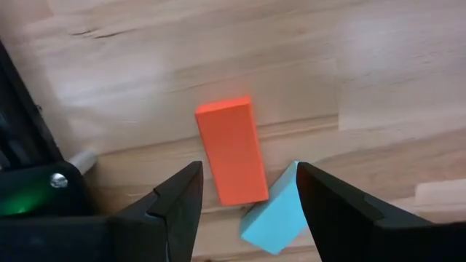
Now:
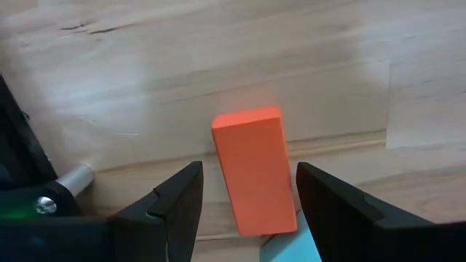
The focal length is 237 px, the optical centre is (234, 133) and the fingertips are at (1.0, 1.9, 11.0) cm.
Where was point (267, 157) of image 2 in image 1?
[240, 136]
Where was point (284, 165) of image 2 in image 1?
[254, 143]
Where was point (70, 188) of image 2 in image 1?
[78, 167]
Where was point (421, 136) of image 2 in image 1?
[366, 119]
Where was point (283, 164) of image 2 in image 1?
[253, 142]
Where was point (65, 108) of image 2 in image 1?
[72, 100]
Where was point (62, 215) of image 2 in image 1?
[72, 191]
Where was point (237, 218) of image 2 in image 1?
[220, 193]
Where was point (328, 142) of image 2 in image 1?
[292, 125]
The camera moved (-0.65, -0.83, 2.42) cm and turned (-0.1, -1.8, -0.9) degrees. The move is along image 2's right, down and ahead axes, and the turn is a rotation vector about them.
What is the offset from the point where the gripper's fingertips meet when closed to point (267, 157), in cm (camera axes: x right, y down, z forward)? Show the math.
Match in image 1: (240, 136)
Lens distortion: small
With the camera's turn undone = (240, 136) rotated by (0.1, 1.8, 0.9) degrees = (247, 136)
Disparity in y = 136 - 157 = -21 px
Pixels from centre = 136 - 133 = 3 px
Depth = (focal length * move down - pixels from centre * move ahead) / disparity = (237 * (-0.83) - 3 * 2.42) / (-21) = (-196.71 - 7.26) / (-21) = -203.97 / (-21) = 9.7 cm
Right of the camera = (x - centre x) * depth / focal length = (267 - 234) * 9.7 / 237 = 1.4 cm
Down from the camera = (y - centre y) * depth / focal length = (157 - 133) * 9.7 / 237 = 1.0 cm
Offset = (right, down, depth) - fingertips = (1.4, 1.0, 9.7) - (1.0, 1.9, 11.0) = (0.4, -0.9, -1.3) cm
If I closed now, would that point be between the fingertips? maybe
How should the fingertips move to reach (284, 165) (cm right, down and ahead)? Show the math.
Match in image 1: (254, 143)
Lens distortion: small
With the camera's turn undone = (254, 143) rotated by (0.1, 1.8, 0.9) degrees = (261, 143)
Disparity in x = 261 - 284 = -23 px
Pixels from centre = 261 - 234 = 27 px
Depth = (focal length * move right - pixels from centre * move ahead) / disparity = (237 * (-0.65) - 27 * 2.42) / (-23) = (-154.05 - 65.34) / (-23) = -219.39 / (-23) = 9.5 cm
Right of the camera = (x - centre x) * depth / focal length = (284 - 234) * 9.5 / 237 = 2.0 cm
Down from the camera = (y - centre y) * depth / focal length = (165 - 133) * 9.5 / 237 = 1.3 cm
Offset = (right, down, depth) - fingertips = (2.0, 1.3, 9.5) - (1.0, 1.9, 11.0) = (1.0, -0.6, -1.5) cm
If I closed now, would that point be between the fingertips? maybe
